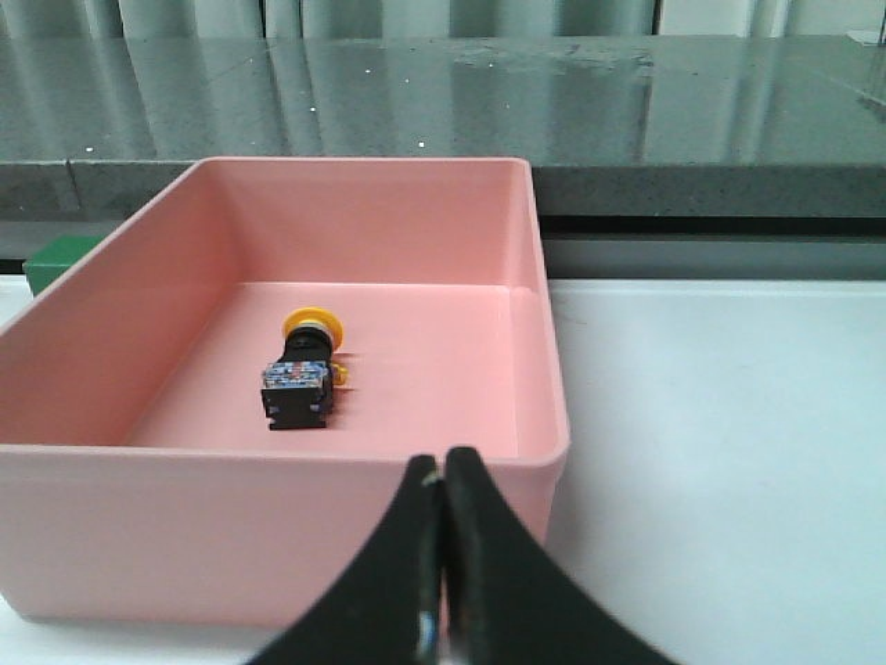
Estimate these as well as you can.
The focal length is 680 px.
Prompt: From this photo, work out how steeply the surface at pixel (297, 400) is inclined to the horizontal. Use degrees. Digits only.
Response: 88

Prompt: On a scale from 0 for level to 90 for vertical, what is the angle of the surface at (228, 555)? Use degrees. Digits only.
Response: 86

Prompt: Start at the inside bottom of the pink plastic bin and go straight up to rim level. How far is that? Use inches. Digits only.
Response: 4

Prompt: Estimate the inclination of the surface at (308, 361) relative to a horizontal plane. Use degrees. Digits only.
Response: 5

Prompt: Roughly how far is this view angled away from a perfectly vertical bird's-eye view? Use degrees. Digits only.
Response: 58

